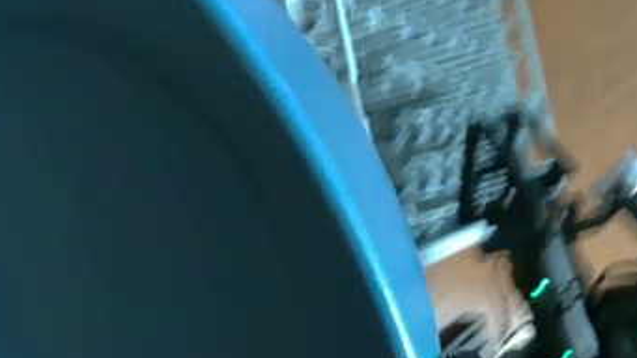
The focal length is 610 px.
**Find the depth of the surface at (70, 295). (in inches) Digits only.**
5.6

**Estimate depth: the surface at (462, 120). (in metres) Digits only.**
0.731

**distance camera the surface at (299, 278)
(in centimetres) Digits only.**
11.4

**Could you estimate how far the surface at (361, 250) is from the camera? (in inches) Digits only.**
2.5

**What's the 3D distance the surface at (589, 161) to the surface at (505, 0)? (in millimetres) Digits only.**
296

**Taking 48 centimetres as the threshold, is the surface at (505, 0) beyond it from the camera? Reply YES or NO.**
YES

